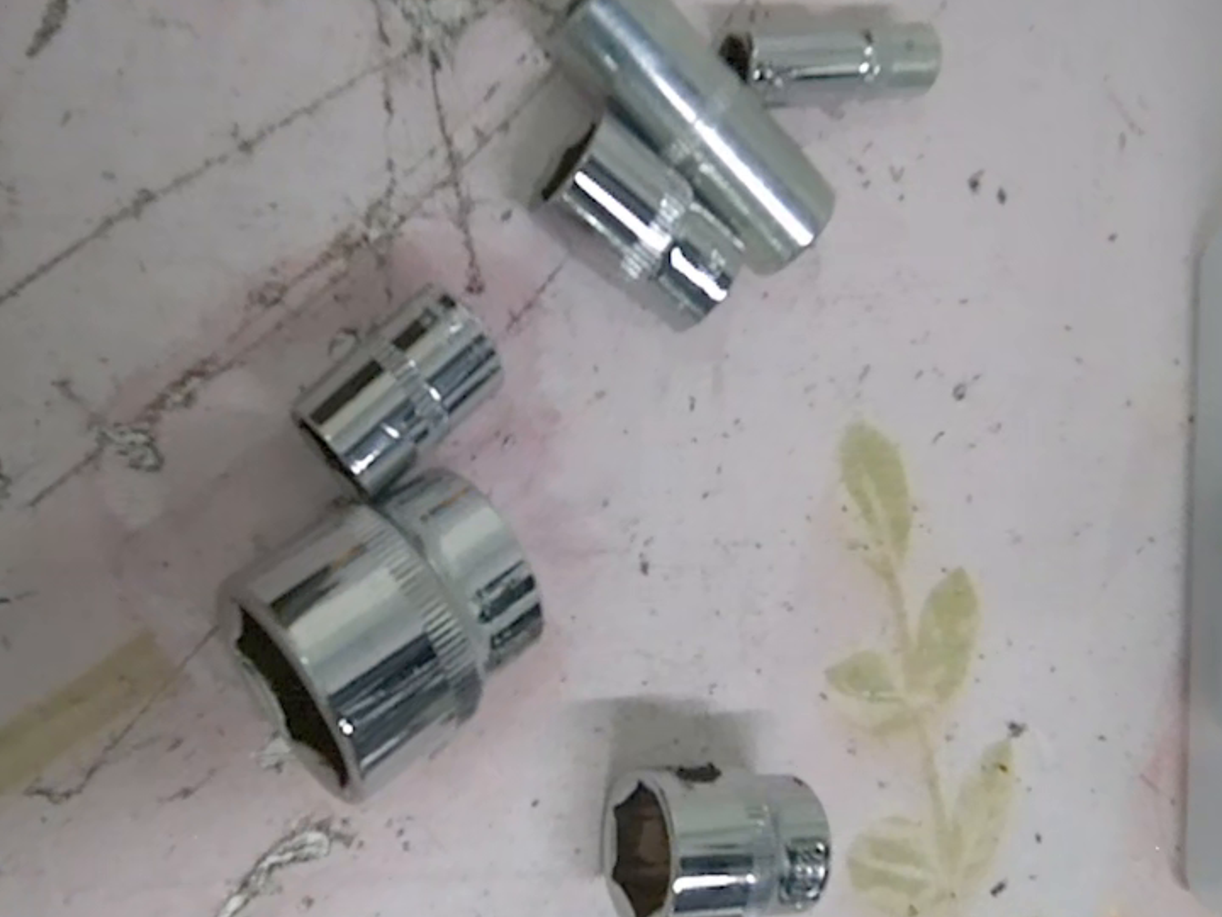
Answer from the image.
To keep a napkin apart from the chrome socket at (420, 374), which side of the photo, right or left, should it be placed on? Right.
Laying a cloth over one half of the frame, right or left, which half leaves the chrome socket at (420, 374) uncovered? Right.
